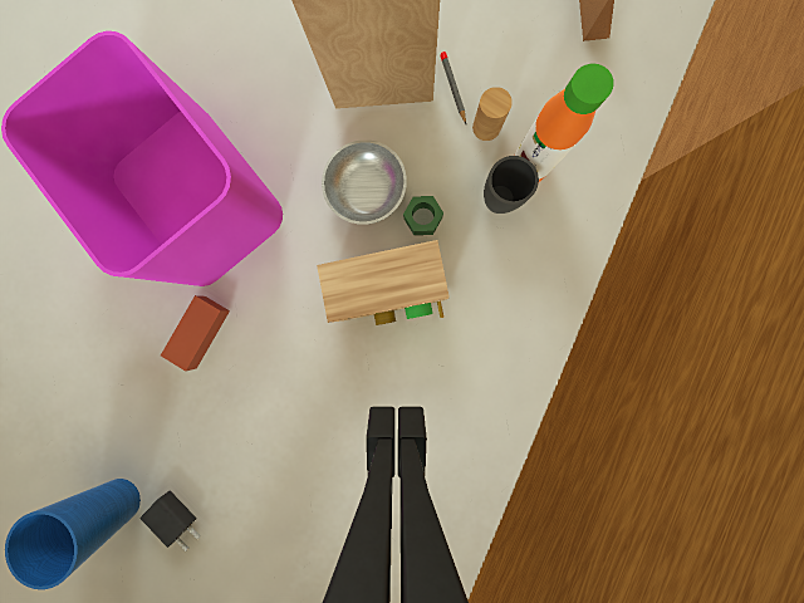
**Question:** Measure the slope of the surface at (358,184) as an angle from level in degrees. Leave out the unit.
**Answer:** 0

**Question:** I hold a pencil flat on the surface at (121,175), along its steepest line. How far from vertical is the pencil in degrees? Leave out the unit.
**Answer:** 89

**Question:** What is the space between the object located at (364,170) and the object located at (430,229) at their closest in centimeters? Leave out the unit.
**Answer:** 0.9

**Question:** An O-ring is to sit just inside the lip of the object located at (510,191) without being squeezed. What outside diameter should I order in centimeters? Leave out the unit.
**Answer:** 4.2

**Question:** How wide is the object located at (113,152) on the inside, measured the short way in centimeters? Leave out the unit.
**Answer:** 13.7

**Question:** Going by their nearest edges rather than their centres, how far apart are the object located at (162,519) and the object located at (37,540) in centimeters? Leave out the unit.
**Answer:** 1.5

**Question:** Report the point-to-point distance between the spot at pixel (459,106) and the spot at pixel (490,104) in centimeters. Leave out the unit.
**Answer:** 5.2

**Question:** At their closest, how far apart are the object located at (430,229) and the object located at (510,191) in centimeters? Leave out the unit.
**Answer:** 4.6

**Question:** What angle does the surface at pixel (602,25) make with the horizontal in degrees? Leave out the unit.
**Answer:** 90

